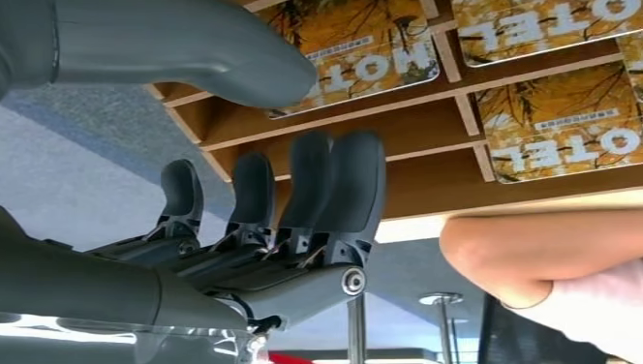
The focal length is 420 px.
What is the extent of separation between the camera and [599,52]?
0.134 meters

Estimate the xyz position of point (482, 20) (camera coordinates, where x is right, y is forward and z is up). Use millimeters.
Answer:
(48, 129, 48)

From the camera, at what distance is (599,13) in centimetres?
11.8

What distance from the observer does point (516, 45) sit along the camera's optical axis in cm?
12.3

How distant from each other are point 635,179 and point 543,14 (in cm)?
7.7

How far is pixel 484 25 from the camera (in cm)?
12.8

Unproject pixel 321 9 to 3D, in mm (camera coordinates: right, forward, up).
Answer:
(0, 149, 60)

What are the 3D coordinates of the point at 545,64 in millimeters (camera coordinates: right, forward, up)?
(72, 139, 38)

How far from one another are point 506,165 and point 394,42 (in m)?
0.059

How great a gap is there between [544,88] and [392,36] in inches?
2.41

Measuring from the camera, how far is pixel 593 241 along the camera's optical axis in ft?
1.410

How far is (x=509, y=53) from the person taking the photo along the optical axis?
0.123 m

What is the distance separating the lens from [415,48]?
0.440 ft

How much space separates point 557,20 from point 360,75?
5.7 centimetres

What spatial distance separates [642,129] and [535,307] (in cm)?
35.3

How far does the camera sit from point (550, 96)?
0.501 ft

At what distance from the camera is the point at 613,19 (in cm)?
11.6
